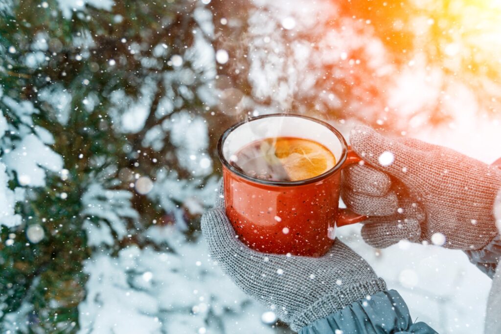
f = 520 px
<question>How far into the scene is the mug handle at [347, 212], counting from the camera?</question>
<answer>37.6 cm.</answer>
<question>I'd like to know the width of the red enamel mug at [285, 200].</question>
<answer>9.3 cm.</answer>
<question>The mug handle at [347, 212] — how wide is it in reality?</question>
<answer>2.1 cm.</answer>
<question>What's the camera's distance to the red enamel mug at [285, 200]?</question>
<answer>31.3 cm.</answer>
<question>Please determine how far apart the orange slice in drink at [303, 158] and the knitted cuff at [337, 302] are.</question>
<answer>10.0 cm.</answer>
